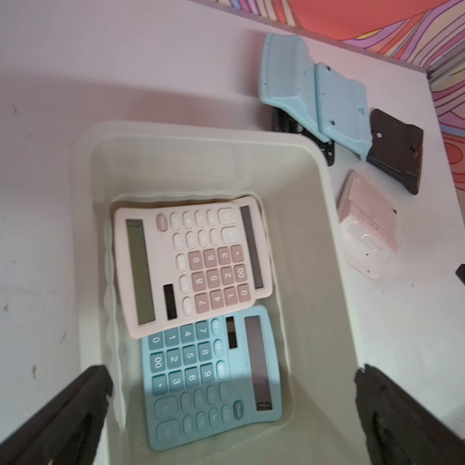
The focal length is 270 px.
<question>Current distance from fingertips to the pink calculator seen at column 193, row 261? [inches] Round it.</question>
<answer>About 7 in.</answer>
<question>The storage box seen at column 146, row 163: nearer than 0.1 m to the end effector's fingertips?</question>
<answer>No.</answer>
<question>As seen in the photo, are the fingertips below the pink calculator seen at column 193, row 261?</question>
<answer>Yes.</answer>
